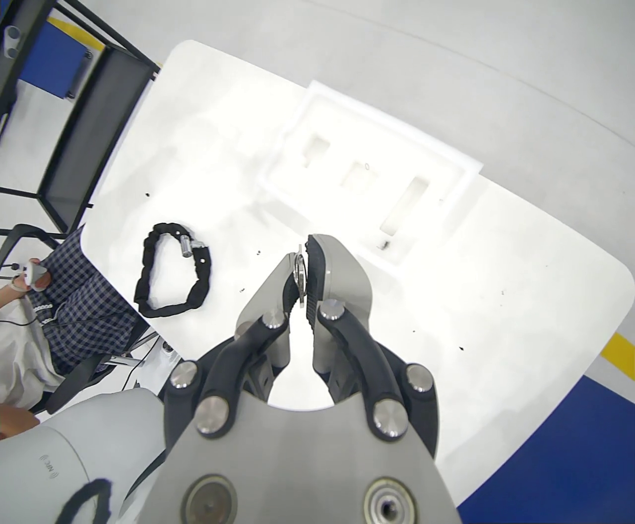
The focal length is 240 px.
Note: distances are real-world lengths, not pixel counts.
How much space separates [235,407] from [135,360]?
40.64 inches

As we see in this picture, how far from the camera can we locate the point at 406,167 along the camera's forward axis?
1.210 feet

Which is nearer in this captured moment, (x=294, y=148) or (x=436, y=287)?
(x=436, y=287)

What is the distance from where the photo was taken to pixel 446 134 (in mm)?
956

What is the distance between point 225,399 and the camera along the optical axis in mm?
60

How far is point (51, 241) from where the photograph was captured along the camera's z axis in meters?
0.793

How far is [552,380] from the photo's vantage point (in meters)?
0.332

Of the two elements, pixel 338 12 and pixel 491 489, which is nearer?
pixel 491 489

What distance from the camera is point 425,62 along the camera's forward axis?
982mm

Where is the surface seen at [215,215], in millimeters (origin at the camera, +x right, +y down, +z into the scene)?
(-202, -71, 491)

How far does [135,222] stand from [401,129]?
0.600 meters

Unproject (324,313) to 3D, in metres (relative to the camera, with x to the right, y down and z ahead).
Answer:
(0.004, 0.023, 0.084)

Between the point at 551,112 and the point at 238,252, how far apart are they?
1.274 m

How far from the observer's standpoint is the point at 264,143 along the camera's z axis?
1.521 feet

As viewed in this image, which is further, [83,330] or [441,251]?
[83,330]

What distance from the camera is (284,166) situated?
420 millimetres

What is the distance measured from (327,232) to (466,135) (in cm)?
90.3

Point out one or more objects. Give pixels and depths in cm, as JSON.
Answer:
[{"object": "shiny metal key", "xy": [300, 272], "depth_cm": 10.8}]
